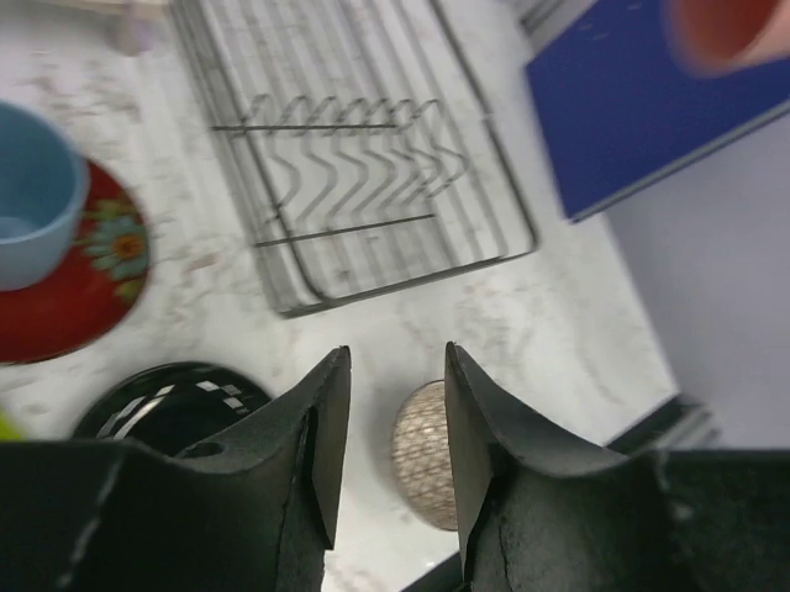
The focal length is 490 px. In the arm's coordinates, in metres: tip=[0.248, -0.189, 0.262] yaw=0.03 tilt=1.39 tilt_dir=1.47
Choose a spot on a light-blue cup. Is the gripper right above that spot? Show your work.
Light-blue cup: pixel (42, 169)
Going straight down, the gripper lands at: (189, 460)
Offset right in the picture ~ -0.126 m
Offset up in the picture ~ 0.138 m
Picture right, in the arm's axes = (cos(yaw), sin(yaw)) = (cos(0.03), sin(0.03)) = (1.000, 0.030)
Picture up, in the arm's axes = (-sin(yaw), cos(yaw)) = (-0.030, 1.000)
Move = offset right * picture right + offset up * picture up = -0.126 * (1.000, 0.030) + 0.138 * (-0.030, 1.000) = (-0.130, 0.134) m
Target = tip + move = (0.248, -0.189) + (-0.130, 0.134) = (0.118, -0.055) m
Length of the move = sqrt((-0.130)**2 + 0.134**2) = 0.187 m
Lined up (within 0.02 m)? 0.187 >= 0.02, so no
